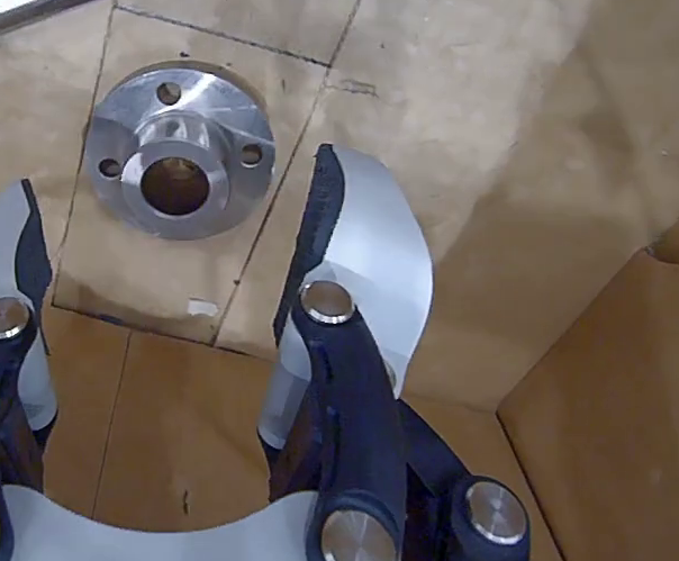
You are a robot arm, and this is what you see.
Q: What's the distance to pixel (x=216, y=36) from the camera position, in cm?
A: 12.9 cm.
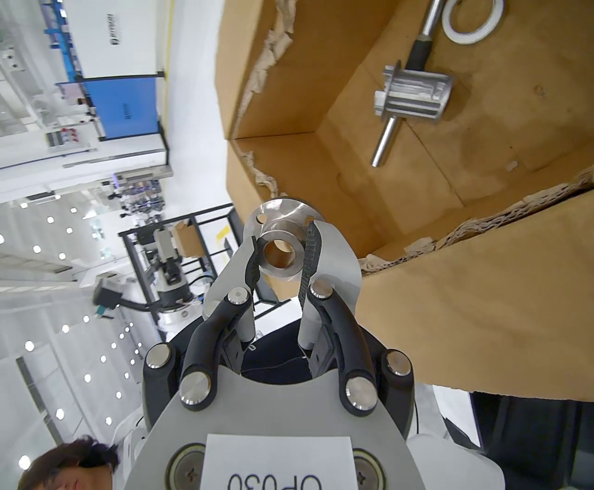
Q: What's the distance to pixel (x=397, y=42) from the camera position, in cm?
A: 23.1 cm.
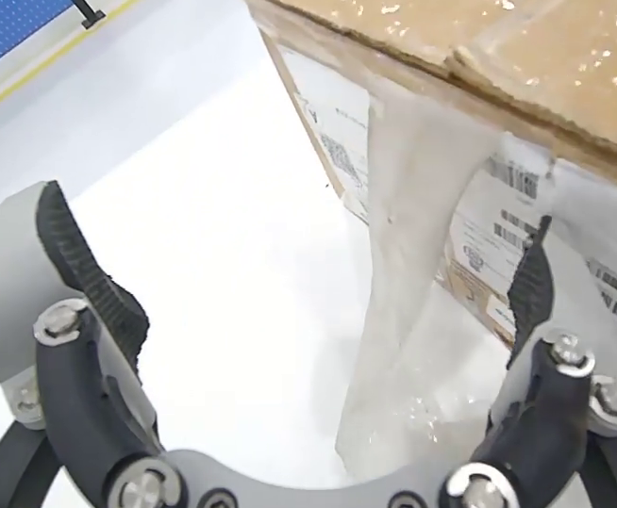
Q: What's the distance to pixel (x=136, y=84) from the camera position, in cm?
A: 185.9 cm.
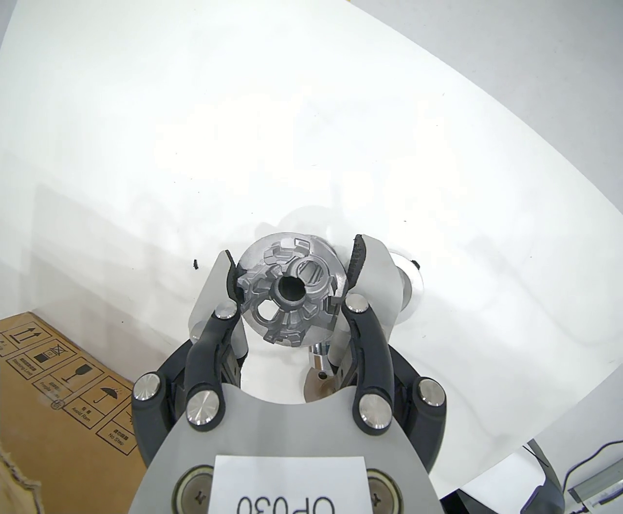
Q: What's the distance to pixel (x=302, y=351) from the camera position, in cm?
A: 78.0 cm.
